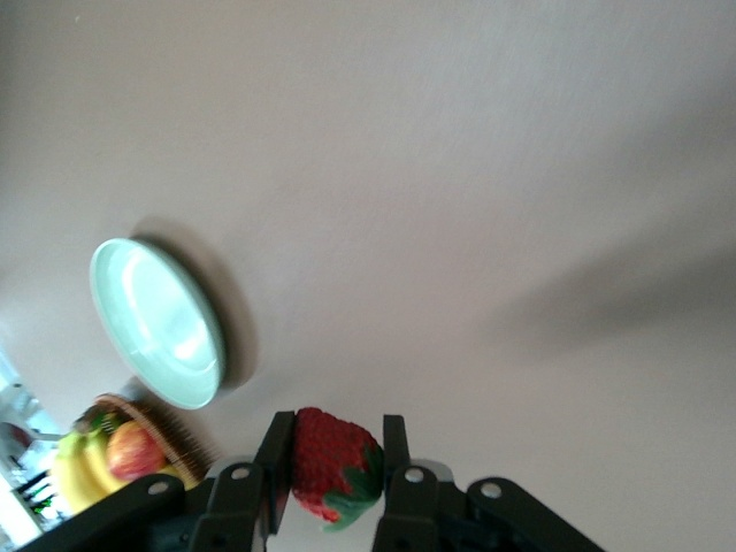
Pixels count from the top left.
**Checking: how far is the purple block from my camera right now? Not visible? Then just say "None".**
None

